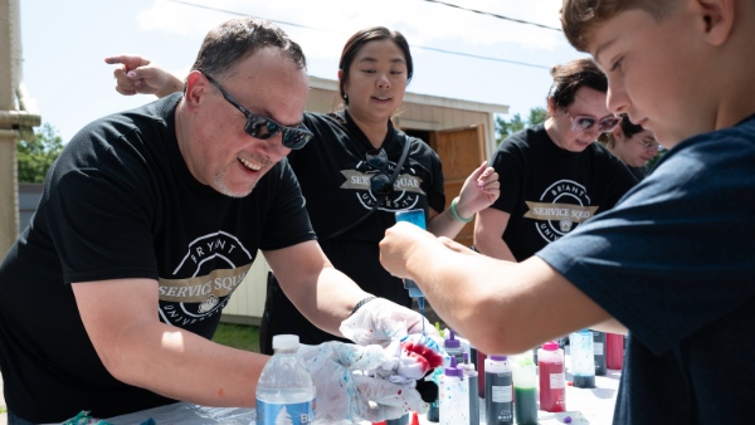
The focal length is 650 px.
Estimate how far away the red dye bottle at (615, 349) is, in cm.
275.0
